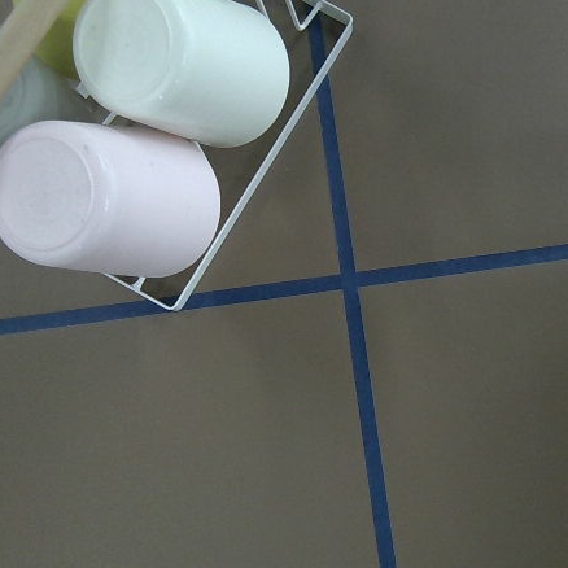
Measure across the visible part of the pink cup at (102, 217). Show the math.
Real size ≈ 5.9 cm
Opposite edges: (98, 271), (109, 128)
Size in pixels = sqrt((109 - 98)^2 + (271 - 128)^2) = 143 px
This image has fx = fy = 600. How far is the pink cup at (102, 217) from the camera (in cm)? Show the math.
Depth = focal length * real size / size in pixels = 600 * 5.9 / 143 = 24.8 cm
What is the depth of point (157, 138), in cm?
27.3
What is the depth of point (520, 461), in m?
0.375
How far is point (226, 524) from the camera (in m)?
0.369
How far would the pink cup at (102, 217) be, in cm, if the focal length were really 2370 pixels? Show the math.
Depth = focal length * real size / size in pixels = 2370 * 5.9 / 143 = 97.8 cm
